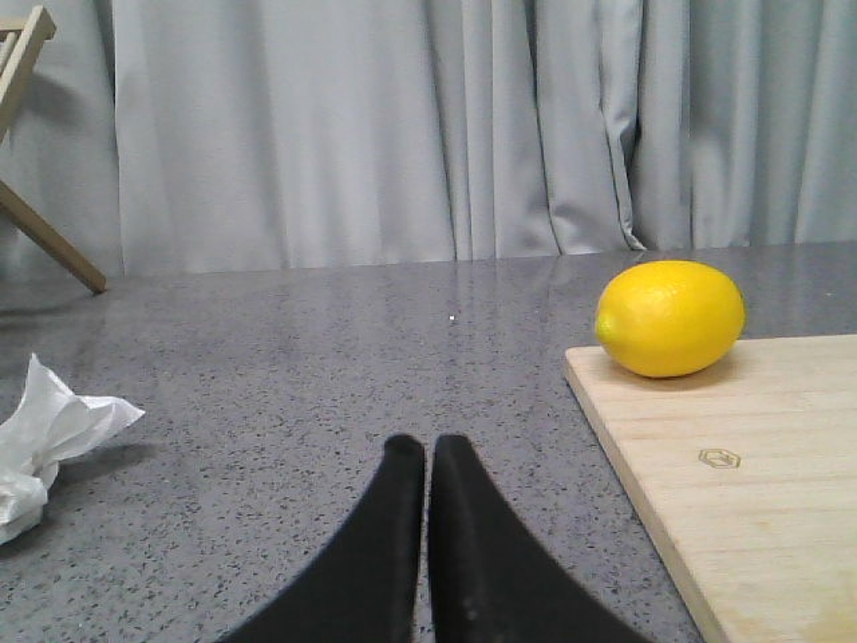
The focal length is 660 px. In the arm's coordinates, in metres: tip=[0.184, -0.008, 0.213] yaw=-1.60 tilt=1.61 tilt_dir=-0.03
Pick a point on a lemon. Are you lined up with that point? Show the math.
Lemon: at (671, 315)
Spot straight below the gripper: below the image
Offset right in the image ≈ 0.130 m
Offset up in the image ≈ 0.220 m
Image right, in the arm's axes = (cos(yaw), sin(yaw)) = (cos(-1.60), sin(-1.60)) = (-0.029, -1.000)
Image up, in the arm's axes = (-sin(yaw), cos(yaw)) = (1.000, -0.029)
Move = offset right × image right + offset up × image up = 0.130 × (-0.029, -1.000) + 0.220 × (1.000, -0.029) = (0.216, -0.136) m
Goal = tip + move = (0.184, -0.008) + (0.216, -0.136) = (0.400, -0.144) m
Length of the move = √(0.216² + (-0.136)²) = 0.255 m
Lined up (within 0.02 m)? 0.255 ≥ 0.02, so no
